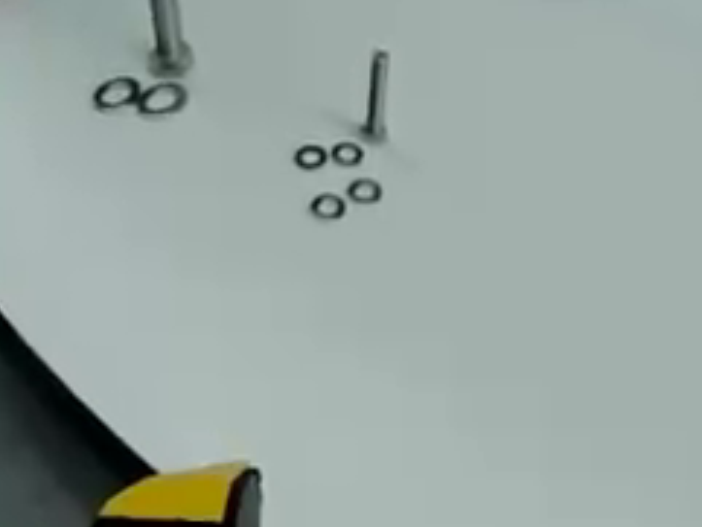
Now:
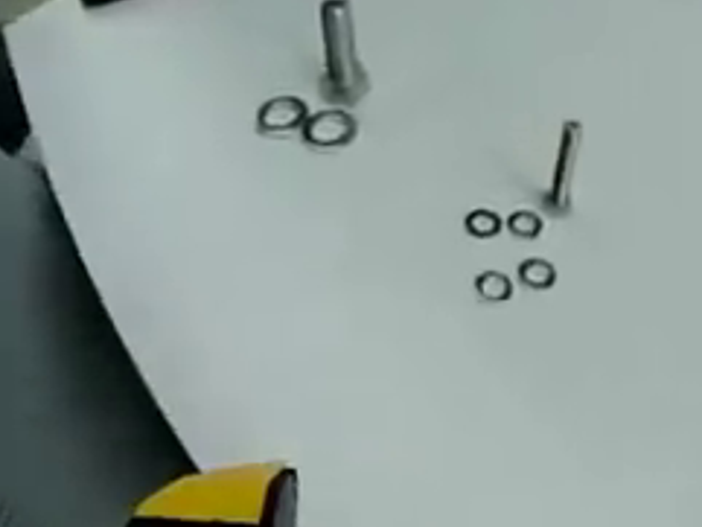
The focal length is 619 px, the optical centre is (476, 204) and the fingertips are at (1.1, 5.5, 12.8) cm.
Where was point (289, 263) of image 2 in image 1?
[140, 216]
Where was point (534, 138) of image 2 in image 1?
[348, 80]
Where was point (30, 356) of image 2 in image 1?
out of view
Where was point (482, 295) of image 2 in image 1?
[317, 215]
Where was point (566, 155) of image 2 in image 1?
[377, 85]
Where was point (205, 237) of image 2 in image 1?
[60, 207]
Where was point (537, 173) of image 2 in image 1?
[353, 109]
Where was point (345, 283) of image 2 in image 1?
[193, 225]
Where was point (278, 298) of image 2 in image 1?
[134, 247]
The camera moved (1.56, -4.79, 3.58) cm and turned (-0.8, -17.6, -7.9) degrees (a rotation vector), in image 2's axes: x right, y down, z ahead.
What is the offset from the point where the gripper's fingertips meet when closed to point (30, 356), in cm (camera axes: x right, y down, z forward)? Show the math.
Match in image 1: out of view, so can't triangulate
Estimated depth ≈ 24.3 cm
Right of the camera ≈ -22.3 cm
Down from the camera ≈ 7.6 cm
Offset = (right, down, depth) − fingertips = (-22.3, 7.6, 24.3) − (1.1, 5.5, 12.8) = (-23.4, 2.1, 11.5) cm
Between the fingers? no
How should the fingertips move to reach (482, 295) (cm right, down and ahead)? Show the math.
Match in image 1: (317, 215)
Lens distortion: small
Corrected for the turn = (317, 215) rotated by (0.8, 17.6, 7.9) degrees = (511, 198)
Shift in y = 198 − 295 = -97 px
Pixels from centre = 198 − 204 = -6 px
Depth = (focal length × move down − pixels from centre × move ahead) ÷ shift = (619 × (-4.79) − (-6) × 3.58) ÷ (-97) = (-2965.01 − (-21.48)) ÷ (-97) = -2943.53 ÷ (-97) = 30.3 cm
Right of the camera = (x − centre x) × depth ÷ focal length = (482 − 476) × 30.3 ÷ 619 = 0.3 cm
Down from the camera = (y − centre y) × depth ÷ focal length = (295 − 204) × 30.3 ÷ 619 = 4.5 cm
Offset = (right, down, depth) − fingertips = (0.3, 4.5, 30.3) − (1.1, 5.5, 12.8) = (-0.8, -1.0, 17.5) cm
Between the fingers? no
